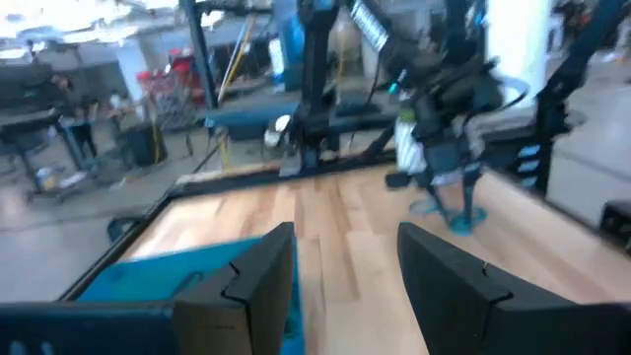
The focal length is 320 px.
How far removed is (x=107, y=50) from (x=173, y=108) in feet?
3.185

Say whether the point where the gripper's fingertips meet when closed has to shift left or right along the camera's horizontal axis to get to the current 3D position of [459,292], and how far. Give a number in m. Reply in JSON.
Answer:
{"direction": "right", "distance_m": 0.020}

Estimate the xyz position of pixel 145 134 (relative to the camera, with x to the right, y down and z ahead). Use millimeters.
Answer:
(-1965, -521, 3604)

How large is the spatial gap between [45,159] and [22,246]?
1383mm

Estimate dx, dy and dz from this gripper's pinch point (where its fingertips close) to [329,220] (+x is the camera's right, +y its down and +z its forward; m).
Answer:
(0.011, 0.055, 0.482)

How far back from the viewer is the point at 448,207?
1.814 ft

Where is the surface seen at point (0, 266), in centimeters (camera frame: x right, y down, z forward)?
(-229.5, 62.3, 228.6)

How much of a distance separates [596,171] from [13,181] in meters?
5.766

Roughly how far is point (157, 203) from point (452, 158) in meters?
0.663

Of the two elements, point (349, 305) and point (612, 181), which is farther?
point (612, 181)

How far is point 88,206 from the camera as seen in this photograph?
303.8 centimetres

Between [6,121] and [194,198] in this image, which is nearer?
[194,198]

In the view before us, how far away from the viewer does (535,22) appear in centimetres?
325.0

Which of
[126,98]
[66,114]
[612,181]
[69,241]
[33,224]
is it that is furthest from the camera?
[126,98]

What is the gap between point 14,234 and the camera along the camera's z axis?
9.038 ft

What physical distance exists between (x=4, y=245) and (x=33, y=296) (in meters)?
1.134

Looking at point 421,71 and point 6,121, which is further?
point 6,121

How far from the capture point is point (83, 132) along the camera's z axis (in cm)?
361.1

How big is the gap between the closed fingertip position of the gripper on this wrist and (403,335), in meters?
0.282

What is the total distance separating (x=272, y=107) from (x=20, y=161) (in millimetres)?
3658

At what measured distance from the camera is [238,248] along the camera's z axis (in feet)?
1.418

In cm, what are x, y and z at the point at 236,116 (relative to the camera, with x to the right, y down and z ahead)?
(-29.9, -23.1, 115.9)

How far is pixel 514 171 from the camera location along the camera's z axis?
31.80 inches

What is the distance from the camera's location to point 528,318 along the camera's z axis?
1.96 inches

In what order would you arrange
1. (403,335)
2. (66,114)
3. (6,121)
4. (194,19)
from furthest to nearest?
(66,114)
(6,121)
(194,19)
(403,335)

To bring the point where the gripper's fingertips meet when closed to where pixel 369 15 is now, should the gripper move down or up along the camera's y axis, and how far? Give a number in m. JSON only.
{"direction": "up", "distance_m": 0.275}

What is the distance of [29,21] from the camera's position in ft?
11.549
